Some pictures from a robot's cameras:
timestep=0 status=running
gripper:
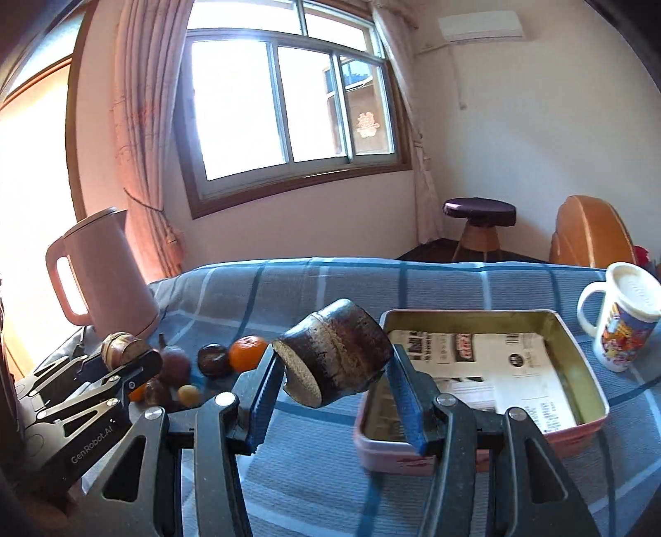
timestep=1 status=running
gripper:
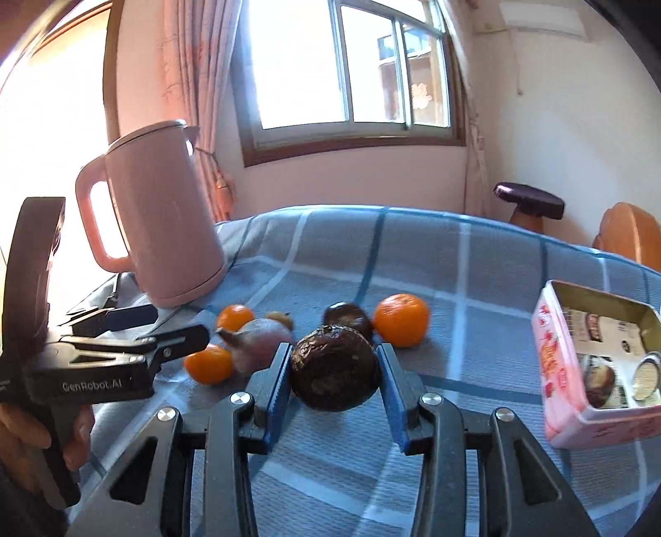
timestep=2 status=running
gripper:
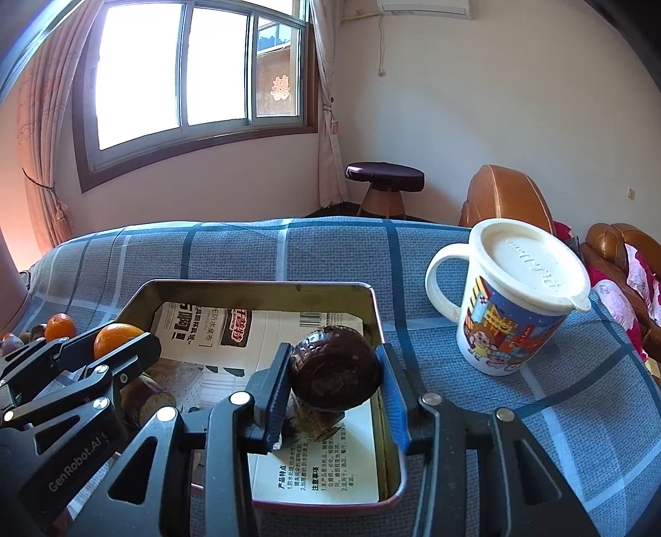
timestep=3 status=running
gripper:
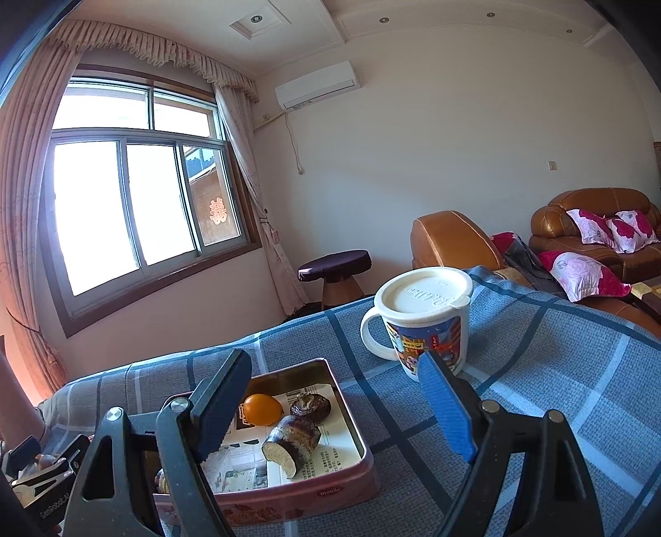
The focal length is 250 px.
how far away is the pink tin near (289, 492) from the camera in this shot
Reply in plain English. Approximately 0.12 m.
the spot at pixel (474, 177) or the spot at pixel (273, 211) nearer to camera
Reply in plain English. The spot at pixel (474, 177) is closer.
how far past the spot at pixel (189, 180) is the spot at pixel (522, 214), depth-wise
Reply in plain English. The spot at pixel (522, 214) sits 0.25 m further back.
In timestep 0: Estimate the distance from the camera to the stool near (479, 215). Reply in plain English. 1.55 m.
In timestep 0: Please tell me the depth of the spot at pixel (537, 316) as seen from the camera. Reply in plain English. 0.21 m or so.
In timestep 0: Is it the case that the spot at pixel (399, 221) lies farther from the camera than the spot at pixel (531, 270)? yes
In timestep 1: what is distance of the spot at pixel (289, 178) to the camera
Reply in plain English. Roughly 1.09 m from the viewpoint.
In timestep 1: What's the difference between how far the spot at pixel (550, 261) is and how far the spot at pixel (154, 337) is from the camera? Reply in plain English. Around 0.09 m, I think.
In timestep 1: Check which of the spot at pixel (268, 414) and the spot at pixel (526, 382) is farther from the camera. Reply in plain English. The spot at pixel (526, 382) is the farther one.
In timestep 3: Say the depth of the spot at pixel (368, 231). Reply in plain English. Estimated at 2.34 m.
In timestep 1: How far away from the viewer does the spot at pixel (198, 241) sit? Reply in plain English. Estimated at 0.29 m.
